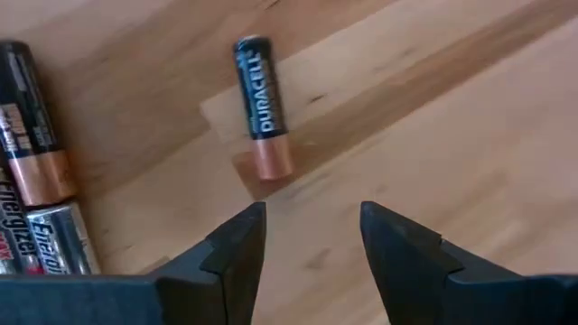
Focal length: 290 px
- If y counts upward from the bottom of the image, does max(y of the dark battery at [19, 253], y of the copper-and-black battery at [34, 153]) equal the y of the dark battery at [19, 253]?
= no
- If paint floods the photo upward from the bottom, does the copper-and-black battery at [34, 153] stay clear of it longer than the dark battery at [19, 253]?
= yes
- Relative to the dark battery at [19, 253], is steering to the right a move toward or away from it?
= away from
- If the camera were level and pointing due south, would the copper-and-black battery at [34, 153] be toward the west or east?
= east
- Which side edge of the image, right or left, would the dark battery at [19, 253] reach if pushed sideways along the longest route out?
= right
